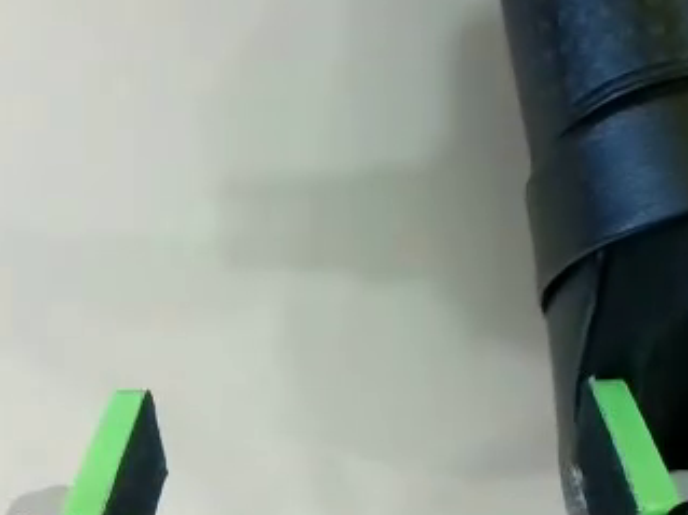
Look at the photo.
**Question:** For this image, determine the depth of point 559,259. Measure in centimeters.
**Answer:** 13.9 centimeters

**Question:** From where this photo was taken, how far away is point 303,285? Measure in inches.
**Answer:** 9.2 inches

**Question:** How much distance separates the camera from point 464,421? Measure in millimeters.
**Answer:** 248 millimeters

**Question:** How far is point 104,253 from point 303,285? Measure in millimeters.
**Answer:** 64 millimeters

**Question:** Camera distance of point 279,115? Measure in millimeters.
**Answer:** 214 millimeters

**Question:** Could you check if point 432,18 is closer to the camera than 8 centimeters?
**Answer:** no

